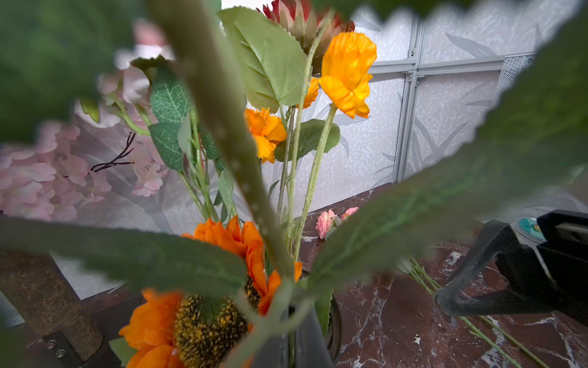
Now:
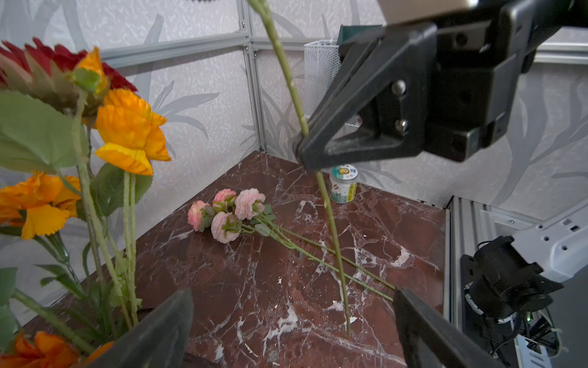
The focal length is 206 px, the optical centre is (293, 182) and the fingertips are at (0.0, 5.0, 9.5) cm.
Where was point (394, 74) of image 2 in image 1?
out of view
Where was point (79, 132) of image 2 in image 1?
[309, 67]
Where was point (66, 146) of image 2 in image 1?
[294, 84]
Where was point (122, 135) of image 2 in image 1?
[345, 64]
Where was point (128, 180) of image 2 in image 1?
[326, 128]
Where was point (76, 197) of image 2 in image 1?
[281, 139]
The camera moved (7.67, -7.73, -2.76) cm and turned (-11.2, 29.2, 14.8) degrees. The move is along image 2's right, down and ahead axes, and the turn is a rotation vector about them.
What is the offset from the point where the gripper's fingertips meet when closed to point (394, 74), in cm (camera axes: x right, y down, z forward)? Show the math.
Same point in image 1: out of view, so can't triangulate
Estimated depth ≈ 10.6 cm
Right of the camera ≈ 5.2 cm
Down from the camera ≈ -5.2 cm
Offset = (right, down, depth) − fingertips = (5.2, -5.2, 10.6) − (0.0, 5.0, 9.5) = (5.2, -10.2, 1.1) cm
Would closing now pinch that exact spot? no
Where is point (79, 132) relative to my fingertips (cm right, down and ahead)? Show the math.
Same point in image 1: (309, 67)
Lens distortion: small
With the camera's turn undone = (309, 67) rotated by (11.2, -29.2, -14.8) degrees = (143, -2)
Shift in y = -2 − 132 = -134 px
Pixels from centre = -2 − 182 = -184 px
Depth = (focal length × move down − pixels from centre × move ahead) ÷ shift = (206 × (-7.73) − (-184) × (-2.76)) ÷ (-134) = (-1592.38 − 507.84) ÷ (-134) = -2100.22 ÷ (-134) = 15.7 cm
Right of the camera ≈ -16.3 cm
Down from the camera ≈ -3.6 cm
Offset = (right, down, depth) − fingertips = (-16.3, -3.6, 15.7) − (0.0, 5.0, 9.5) = (-16.3, -8.6, 6.2) cm
Would closing now pinch that exact spot? no
